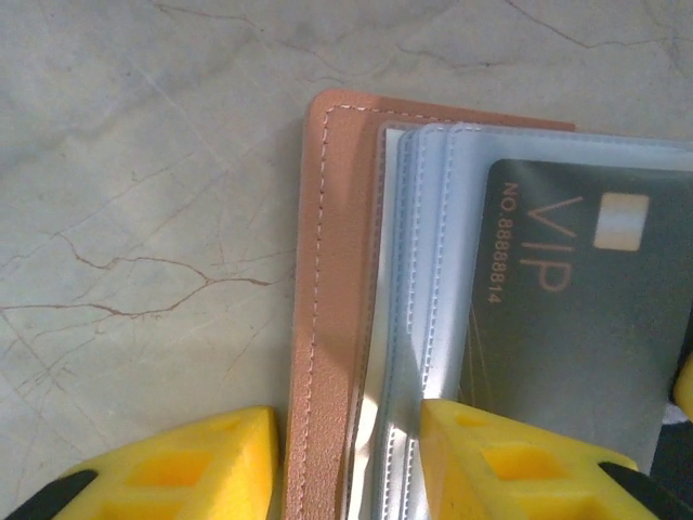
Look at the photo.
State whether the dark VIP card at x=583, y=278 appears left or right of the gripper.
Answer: right
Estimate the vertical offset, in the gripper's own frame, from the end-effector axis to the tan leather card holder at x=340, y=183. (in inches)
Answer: up 2.0
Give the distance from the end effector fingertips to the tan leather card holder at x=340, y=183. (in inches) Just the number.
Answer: 2.0
